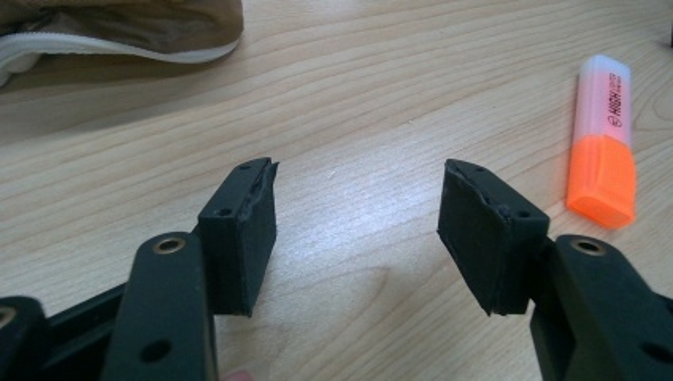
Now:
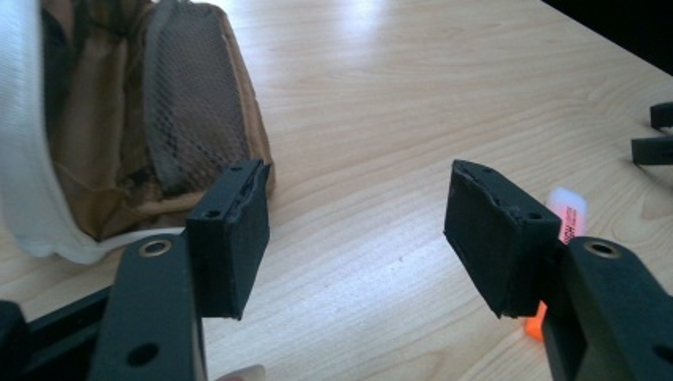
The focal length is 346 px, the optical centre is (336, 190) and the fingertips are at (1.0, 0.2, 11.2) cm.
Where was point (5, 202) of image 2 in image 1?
out of view
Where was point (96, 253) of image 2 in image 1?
out of view
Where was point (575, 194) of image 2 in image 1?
[617, 61]
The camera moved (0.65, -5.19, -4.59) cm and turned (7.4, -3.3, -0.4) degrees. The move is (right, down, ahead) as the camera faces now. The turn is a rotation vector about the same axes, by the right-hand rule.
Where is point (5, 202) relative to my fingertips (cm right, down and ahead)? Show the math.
Same point in image 1: out of view, so can't triangulate
Depth ≈ 12.9 cm
Right of the camera ≈ -12.5 cm
Down from the camera ≈ 0.4 cm
Offset = (right, down, depth) − fingertips = (-12.5, 0.4, 12.9) − (1.0, 0.2, 11.2) = (-13.5, 0.2, 1.7) cm
Would the fingertips close on that exact spot? no
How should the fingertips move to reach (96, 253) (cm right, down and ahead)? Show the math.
Same point in image 1: out of view, so can't triangulate
Depth ≈ 16.6 cm
Right of the camera ≈ -11.7 cm
Down from the camera ≈ 3.0 cm
Offset = (right, down, depth) − fingertips = (-11.7, 3.0, 16.6) − (1.0, 0.2, 11.2) = (-12.7, 2.8, 5.4) cm
Would the fingertips close on that exact spot? no
